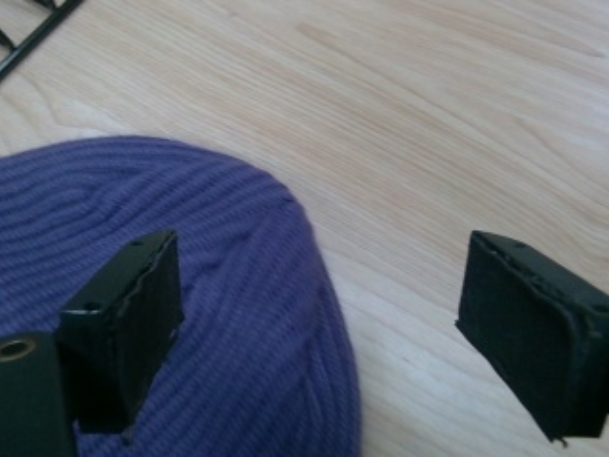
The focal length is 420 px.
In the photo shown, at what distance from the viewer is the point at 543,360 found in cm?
7.4

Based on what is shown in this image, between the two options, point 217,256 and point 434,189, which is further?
point 434,189

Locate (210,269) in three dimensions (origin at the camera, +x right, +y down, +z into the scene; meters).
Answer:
(-0.036, 0.016, 0.157)

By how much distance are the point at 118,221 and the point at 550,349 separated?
0.154 meters

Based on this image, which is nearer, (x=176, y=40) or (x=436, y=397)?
(x=436, y=397)

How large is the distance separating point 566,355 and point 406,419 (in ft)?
0.326

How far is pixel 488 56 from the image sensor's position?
0.685 feet

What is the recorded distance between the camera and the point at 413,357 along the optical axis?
0.161m

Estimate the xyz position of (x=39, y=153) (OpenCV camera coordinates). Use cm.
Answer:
(-11.7, -3.3, 17.6)

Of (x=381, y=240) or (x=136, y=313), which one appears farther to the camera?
(x=381, y=240)

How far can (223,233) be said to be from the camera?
163mm

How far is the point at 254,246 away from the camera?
16.2 cm

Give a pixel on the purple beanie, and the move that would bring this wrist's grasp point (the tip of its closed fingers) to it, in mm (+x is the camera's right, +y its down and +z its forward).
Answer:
[244,286], offset (-26, 15, 42)

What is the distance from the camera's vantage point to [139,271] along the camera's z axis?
0.251 feet

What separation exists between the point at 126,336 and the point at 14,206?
13.7cm

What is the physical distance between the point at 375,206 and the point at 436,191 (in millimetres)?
28

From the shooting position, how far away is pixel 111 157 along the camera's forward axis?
175 millimetres

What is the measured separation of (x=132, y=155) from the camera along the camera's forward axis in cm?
17.5
